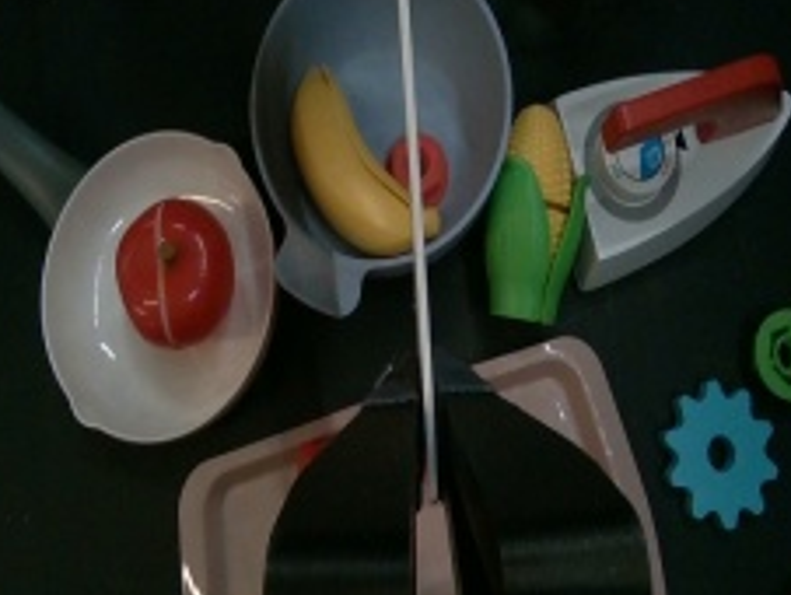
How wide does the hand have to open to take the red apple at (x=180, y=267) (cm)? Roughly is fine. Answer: 5 cm.
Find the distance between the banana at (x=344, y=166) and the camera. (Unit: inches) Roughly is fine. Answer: 11 in.
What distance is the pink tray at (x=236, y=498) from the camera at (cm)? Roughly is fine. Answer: 29 cm.
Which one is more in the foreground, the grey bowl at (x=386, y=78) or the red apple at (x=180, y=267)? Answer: The red apple.
